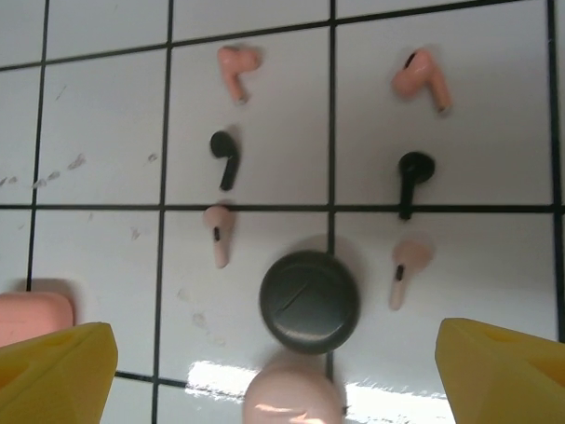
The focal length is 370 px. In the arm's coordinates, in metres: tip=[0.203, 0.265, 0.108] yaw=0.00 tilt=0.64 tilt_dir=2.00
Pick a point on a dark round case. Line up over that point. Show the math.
Dark round case: pixel (308, 300)
Going straight down, the gripper lands at: (327, 296)
Error right in the picture ≈ -0.009 m
Error up in the picture ≈ -0.002 m
Picture right, in the arm's axes = (cos(yaw), sin(yaw)) = (cos(0.00), sin(0.00)) = (1.000, 0.000)
Picture up, in the arm's axes = (-sin(yaw), cos(yaw)) = (0.000, 1.000)
Move = error right * picture right + error up * picture up = -0.009 * (1.000, 0.000) + (-0.002) * (0.000, 1.000) = (-0.009, -0.002) m
Goal = tip + move = (0.203, 0.265) + (-0.009, -0.002) = (0.194, 0.263) m
Length of the move = sqrt((-0.009)^2 + (-0.002)^2) = 0.009 m
Already lined up (within 0.02 m)? 0.009 < 0.02, so yes
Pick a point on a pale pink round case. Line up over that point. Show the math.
Pale pink round case: pixel (292, 400)
Going straight down, the gripper lands at: (327, 296)
Error right in the picture ≈ -0.019 m
Error up in the picture ≈ -0.049 m
Picture right, in the arm's axes = (cos(yaw), sin(yaw)) = (cos(0.00), sin(0.00)) = (1.000, 0.000)
Picture up, in the arm's axes = (-sin(yaw), cos(yaw)) = (0.000, 1.000)
Move = error right * picture right + error up * picture up = -0.019 * (1.000, 0.000) + (-0.049) * (0.000, 1.000) = (-0.019, -0.049) m
Goal = tip + move = (0.203, 0.265) + (-0.019, -0.049) = (0.184, 0.216) m
Length of the move = sqrt((-0.019)^2 + (-0.049)^2) = 0.053 m
Already lined up (within 0.02 m)? 0.053 >= 0.02, so no
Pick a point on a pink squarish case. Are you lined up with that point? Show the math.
Pink squarish case: pixel (28, 317)
Going straight down, the gripper lands at: (327, 296)
Error right in the picture ≈ -0.178 m
Error up in the picture ≈ -0.016 m
Picture right, in the arm's axes = (cos(yaw), sin(yaw)) = (cos(0.00), sin(0.00)) = (1.000, 0.000)
Picture up, in the arm's axes = (-sin(yaw), cos(yaw)) = (0.000, 1.000)
Move = error right * picture right + error up * picture up = -0.178 * (1.000, 0.000) + (-0.016) * (0.000, 1.000) = (-0.178, -0.016) m
Goal = tip + move = (0.203, 0.265) + (-0.178, -0.016) = (0.025, 0.249) m
Length of the move = sqrt((-0.178)^2 + (-0.016)^2) = 0.179 m
Lined up (within 0.02 m)? 0.179 >= 0.02, so no
